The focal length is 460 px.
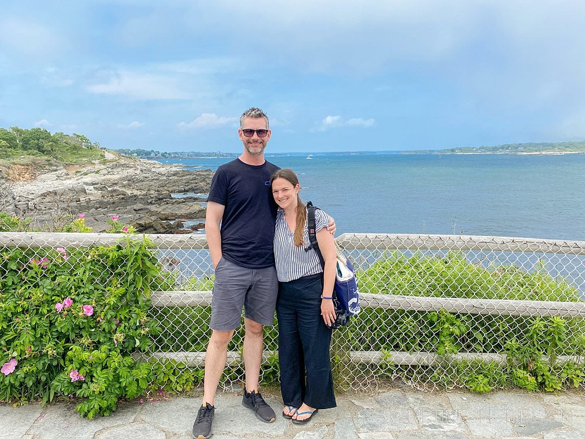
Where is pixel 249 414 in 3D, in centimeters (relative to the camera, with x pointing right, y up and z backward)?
(-34, -152, -358)

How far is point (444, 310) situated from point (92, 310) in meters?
2.86

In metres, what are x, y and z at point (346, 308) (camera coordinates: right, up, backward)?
(0.39, -0.64, -3.30)

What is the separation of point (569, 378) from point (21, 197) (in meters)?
30.5

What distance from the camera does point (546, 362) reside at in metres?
3.89

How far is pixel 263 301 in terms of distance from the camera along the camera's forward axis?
11.2ft

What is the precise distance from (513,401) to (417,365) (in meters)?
0.78

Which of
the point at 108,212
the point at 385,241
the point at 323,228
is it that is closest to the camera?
the point at 323,228

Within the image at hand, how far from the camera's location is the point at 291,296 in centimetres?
337

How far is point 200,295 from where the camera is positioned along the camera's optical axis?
12.5 feet

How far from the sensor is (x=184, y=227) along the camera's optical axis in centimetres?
2292

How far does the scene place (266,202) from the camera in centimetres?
334

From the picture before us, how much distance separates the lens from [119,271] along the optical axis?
3664mm

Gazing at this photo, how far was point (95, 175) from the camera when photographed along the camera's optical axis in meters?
51.3

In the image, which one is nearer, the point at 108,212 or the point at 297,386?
the point at 297,386

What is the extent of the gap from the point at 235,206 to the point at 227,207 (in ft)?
0.19

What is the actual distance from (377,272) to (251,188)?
5.24 feet

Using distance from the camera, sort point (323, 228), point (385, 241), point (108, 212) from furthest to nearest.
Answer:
1. point (108, 212)
2. point (385, 241)
3. point (323, 228)

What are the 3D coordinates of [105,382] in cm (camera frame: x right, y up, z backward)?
(-141, -123, -347)

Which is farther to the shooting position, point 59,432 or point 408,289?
point 408,289

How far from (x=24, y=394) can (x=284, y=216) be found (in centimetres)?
255

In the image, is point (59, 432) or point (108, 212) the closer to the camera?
point (59, 432)

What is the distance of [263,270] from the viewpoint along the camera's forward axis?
337 cm
